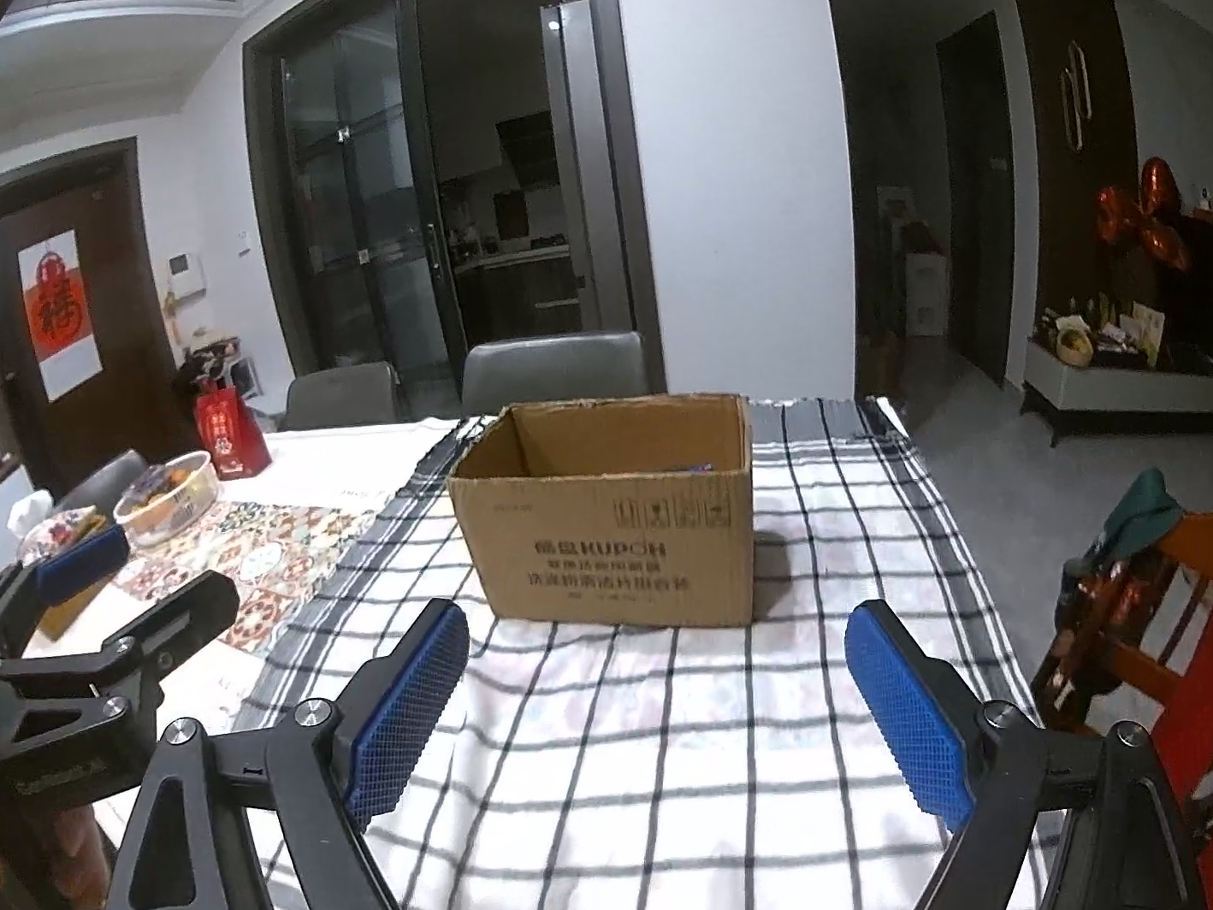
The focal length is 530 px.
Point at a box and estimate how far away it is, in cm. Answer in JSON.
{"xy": [616, 539], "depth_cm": 38.4}
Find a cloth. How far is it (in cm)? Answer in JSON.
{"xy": [649, 761], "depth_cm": 31.6}
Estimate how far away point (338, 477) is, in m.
0.772
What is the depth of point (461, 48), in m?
2.812
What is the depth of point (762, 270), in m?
1.433
